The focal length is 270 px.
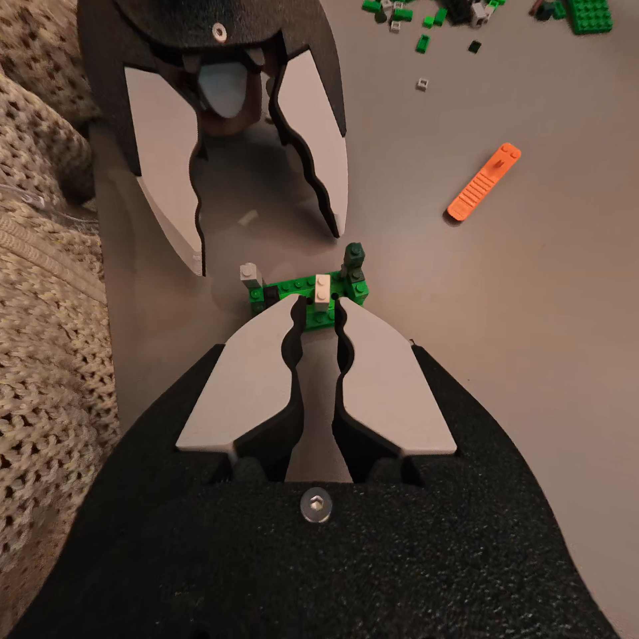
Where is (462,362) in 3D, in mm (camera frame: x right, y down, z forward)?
(93, 28, 175)

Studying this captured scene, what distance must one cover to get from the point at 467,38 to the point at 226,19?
0.790 ft

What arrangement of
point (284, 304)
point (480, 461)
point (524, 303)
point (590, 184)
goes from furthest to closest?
1. point (590, 184)
2. point (524, 303)
3. point (284, 304)
4. point (480, 461)

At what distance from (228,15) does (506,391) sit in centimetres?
24.2

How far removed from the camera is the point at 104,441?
160 millimetres

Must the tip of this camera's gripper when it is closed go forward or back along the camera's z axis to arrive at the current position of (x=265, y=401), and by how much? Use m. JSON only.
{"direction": "back", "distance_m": 0.070}

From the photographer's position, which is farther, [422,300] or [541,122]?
[541,122]

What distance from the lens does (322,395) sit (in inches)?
6.66

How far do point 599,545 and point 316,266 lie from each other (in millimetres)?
234

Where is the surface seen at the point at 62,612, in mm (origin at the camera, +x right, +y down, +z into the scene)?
(-38, 44, 40)

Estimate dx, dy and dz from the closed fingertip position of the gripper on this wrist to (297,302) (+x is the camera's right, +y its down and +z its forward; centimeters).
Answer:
(-1.0, 0.2, -2.5)

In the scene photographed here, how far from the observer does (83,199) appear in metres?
0.20

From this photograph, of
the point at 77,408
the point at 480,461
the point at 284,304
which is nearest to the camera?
the point at 480,461

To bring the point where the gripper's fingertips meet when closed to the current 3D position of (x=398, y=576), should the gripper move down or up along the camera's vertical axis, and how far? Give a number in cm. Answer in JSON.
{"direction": "down", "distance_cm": 4.9}

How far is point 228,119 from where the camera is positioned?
0.559 feet

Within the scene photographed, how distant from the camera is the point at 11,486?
0.11 meters

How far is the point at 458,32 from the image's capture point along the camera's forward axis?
23.6 centimetres

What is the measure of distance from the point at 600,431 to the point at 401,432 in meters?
0.19

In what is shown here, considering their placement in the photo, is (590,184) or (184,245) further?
(590,184)

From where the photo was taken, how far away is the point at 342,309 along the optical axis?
0.12m

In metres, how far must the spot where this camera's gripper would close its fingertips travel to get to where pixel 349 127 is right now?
0.16

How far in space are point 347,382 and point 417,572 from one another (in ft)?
0.14

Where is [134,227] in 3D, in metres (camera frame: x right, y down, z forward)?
(-0.132, -0.065, 0.191)

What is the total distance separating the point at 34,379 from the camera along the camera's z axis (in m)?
0.12

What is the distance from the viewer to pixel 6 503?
0.351ft

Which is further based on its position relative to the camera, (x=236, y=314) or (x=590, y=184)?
(x=590, y=184)

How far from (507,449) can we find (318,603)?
51mm
